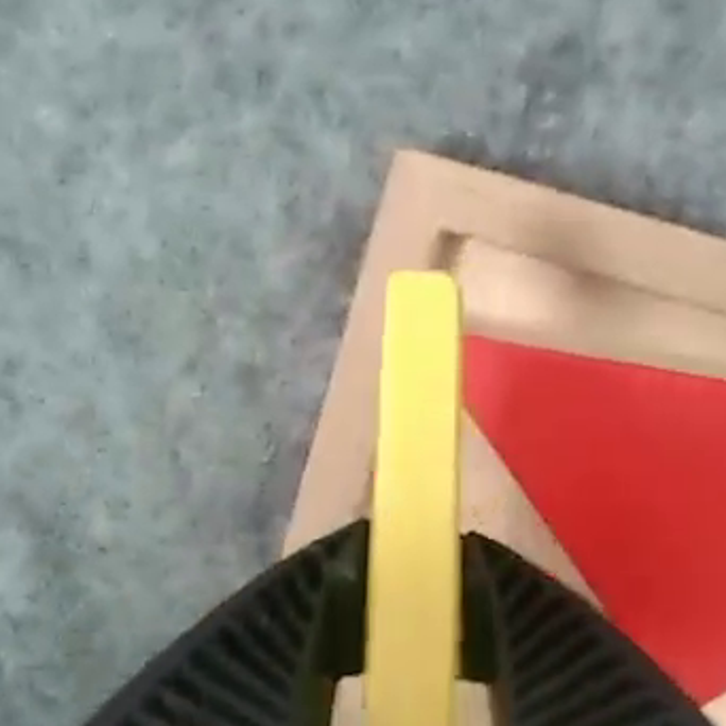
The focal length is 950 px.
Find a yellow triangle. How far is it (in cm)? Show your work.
Pixel: (415, 423)
Endpoints: (366, 591), (459, 591)
Size in the image = 459 − 366 = 93 px
Actual size ≈ 1.1 cm
Distance = focal length × actual size ÷ size in the image = 950 × 1.1 ÷ 93 = 11.2 cm
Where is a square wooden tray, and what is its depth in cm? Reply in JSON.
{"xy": [625, 245], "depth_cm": 13.4}
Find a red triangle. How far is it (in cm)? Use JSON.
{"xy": [710, 510], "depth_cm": 13.4}
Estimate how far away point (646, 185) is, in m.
0.142
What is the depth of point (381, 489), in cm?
10.9
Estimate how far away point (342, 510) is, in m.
0.144
